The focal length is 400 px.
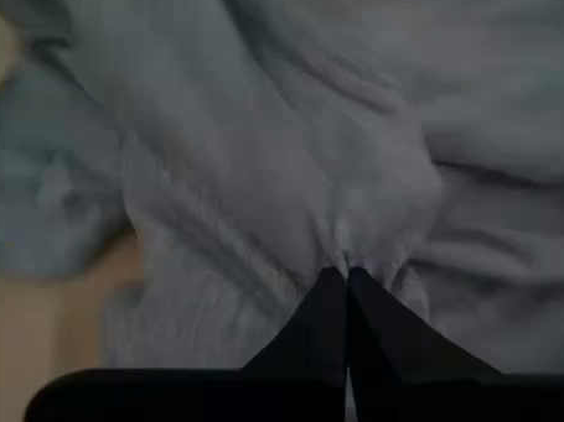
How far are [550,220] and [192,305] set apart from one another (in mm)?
150

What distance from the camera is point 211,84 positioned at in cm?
18.2

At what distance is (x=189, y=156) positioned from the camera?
175 mm

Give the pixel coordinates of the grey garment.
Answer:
[346, 244]

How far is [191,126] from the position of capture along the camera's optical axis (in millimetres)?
177

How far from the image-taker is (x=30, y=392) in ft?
0.547

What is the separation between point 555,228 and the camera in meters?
0.159

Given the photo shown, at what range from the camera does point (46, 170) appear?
191mm

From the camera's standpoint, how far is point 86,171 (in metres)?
0.188

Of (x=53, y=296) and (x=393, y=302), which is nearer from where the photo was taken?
(x=393, y=302)

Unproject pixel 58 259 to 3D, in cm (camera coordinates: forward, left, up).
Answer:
(18.0, 9.7, -2.1)

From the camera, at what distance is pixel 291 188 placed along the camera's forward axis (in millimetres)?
164

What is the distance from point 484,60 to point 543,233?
0.269 ft

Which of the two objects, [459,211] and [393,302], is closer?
[393,302]

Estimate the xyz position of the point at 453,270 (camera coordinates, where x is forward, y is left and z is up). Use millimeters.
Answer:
(156, -68, -24)

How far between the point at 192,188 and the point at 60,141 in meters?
0.073

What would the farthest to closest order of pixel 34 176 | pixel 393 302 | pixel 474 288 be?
pixel 34 176 → pixel 474 288 → pixel 393 302

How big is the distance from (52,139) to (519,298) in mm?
215
